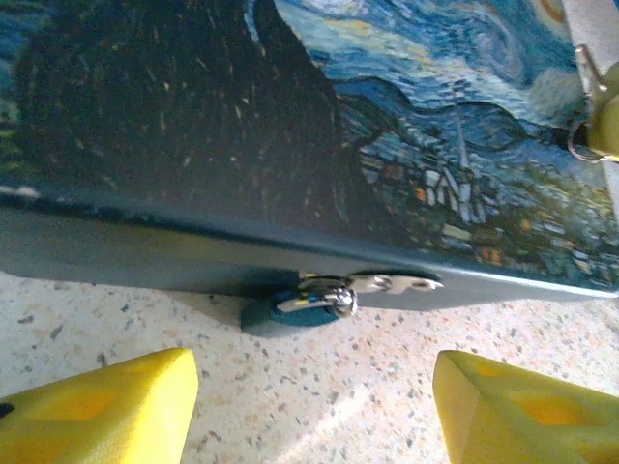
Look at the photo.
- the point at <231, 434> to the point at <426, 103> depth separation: 3 cm
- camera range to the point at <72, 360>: 10 cm
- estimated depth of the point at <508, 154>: 10 cm
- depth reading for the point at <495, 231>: 8 cm
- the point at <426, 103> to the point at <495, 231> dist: 3 cm
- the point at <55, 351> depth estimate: 10 cm
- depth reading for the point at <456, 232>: 8 cm
